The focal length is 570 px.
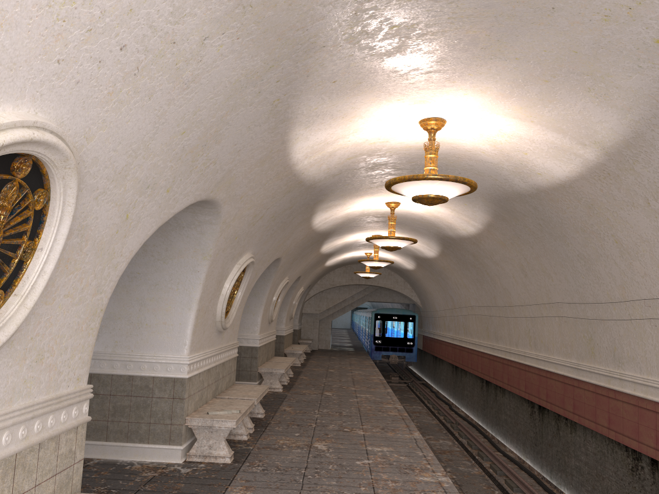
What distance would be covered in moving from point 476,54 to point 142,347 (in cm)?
491

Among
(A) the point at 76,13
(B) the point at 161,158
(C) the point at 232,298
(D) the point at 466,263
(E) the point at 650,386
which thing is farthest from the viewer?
(D) the point at 466,263

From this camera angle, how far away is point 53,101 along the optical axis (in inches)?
102

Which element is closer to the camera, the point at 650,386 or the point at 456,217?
the point at 650,386

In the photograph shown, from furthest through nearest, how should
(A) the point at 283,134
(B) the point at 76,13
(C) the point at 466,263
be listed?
1. (C) the point at 466,263
2. (A) the point at 283,134
3. (B) the point at 76,13

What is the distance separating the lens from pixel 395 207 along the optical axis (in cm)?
1113

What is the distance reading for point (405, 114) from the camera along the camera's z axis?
6.11m

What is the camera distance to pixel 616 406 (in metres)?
7.73

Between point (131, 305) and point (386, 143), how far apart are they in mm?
3686

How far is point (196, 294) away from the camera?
22.3ft

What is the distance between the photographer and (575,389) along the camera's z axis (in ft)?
29.9

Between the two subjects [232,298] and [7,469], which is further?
[232,298]

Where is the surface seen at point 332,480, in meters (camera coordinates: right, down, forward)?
(0.03, 2.56, 6.25)

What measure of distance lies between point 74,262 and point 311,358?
1880 cm

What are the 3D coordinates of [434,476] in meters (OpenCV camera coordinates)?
(1.22, 2.66, 6.63)

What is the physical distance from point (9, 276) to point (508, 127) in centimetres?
501

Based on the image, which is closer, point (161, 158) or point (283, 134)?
point (161, 158)

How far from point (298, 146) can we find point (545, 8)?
283 cm

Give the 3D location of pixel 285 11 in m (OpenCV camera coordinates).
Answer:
(-0.27, -1.42, 3.43)

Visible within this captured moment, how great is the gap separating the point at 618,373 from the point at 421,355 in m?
19.2

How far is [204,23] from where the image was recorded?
3.06 metres

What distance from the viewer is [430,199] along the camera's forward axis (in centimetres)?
616

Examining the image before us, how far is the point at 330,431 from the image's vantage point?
8.82 m
